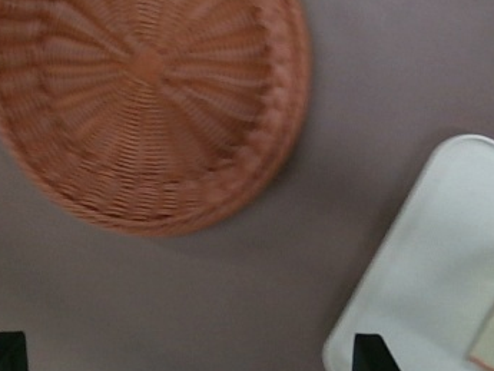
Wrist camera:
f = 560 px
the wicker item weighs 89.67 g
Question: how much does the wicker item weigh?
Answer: 89.67 g

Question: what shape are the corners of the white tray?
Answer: they're rounded.

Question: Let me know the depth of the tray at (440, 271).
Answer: 19.5 in

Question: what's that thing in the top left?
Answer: a woven basket

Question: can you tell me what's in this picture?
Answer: a round reddish-brown woven basket and part of a white tray with something pale at its edge sit on a plain greyish surface, with dark gripper tips at the bottom.

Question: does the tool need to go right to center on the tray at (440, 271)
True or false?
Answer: True

